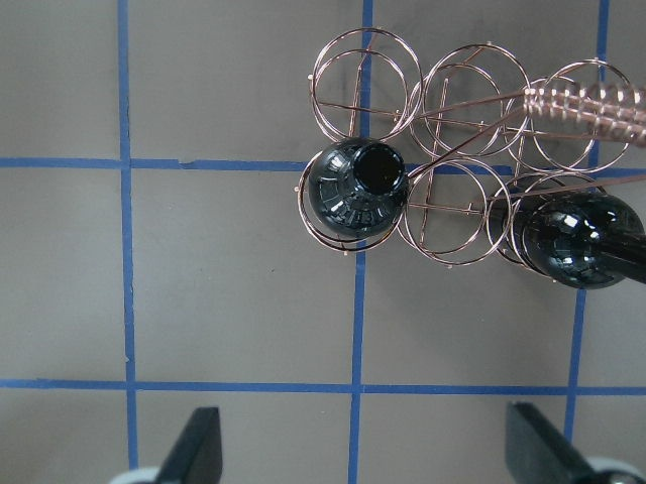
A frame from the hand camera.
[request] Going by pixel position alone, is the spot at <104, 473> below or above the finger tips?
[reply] below
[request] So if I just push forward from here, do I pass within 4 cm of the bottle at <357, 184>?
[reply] no
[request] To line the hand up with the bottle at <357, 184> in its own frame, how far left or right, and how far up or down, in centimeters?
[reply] right 0.4; up 8.1
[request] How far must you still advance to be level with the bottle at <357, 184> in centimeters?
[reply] 7.8
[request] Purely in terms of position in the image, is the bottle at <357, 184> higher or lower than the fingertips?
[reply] higher
